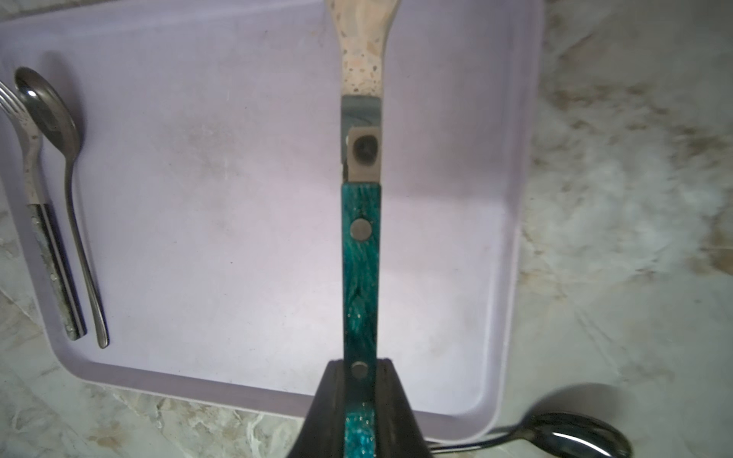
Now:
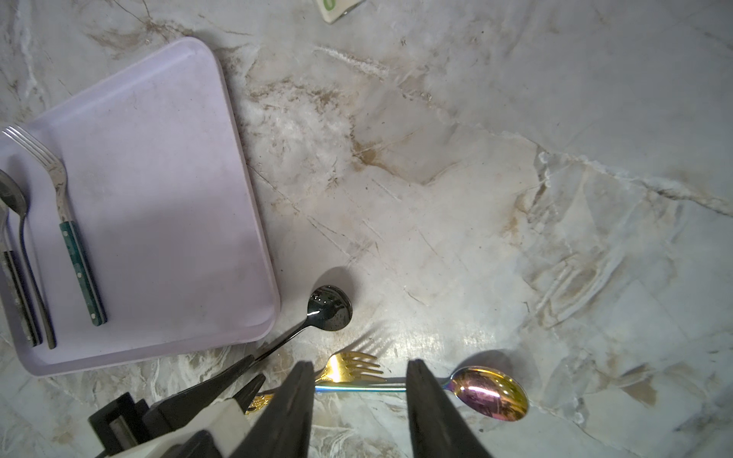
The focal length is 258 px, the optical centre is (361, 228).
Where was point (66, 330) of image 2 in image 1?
[127, 331]
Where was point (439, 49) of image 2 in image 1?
out of view
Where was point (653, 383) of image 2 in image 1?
out of view
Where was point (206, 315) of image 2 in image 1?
hidden
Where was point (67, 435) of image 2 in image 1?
[111, 440]
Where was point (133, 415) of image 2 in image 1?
out of view
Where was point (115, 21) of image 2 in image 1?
out of view
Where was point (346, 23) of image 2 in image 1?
out of view
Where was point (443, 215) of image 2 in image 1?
out of view
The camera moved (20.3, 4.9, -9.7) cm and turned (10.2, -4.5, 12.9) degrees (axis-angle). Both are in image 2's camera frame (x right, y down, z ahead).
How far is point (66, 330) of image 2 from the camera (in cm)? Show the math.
Same point in image 1: (127, 331)
Lens distortion: small
With the camera's turn undone = (127, 331) rotated by (-10.2, 4.5, -12.9) degrees = (173, 431)
Parallax in x = 173 − 66 = 107 px
Pixels from centre = 173 − 361 = -188 px
Depth = (focal length × move right − pixels from centre × move ahead) / parallax = (258 × 20.3 − (-188) × (-9.7)) / 107 = (5237.4 − 1823.6) / 107 = 3413.8 / 107 = 31.9 cm
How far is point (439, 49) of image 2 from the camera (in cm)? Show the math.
Same point in image 1: out of view, so can't triangulate
Estimated depth ≈ 20.1 cm
